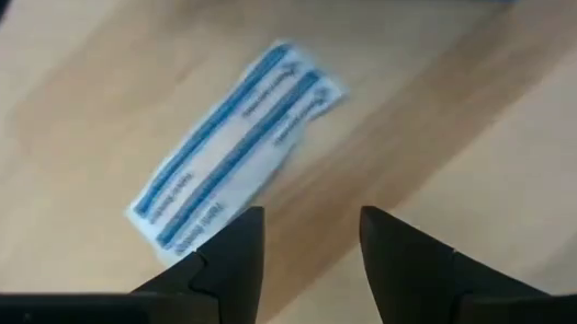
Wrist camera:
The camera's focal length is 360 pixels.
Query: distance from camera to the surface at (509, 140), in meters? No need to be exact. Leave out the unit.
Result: 0.12
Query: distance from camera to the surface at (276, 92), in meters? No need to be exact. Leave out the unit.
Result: 0.13
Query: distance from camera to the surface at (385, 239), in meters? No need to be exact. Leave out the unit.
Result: 0.09
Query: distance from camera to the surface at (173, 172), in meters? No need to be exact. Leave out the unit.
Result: 0.13
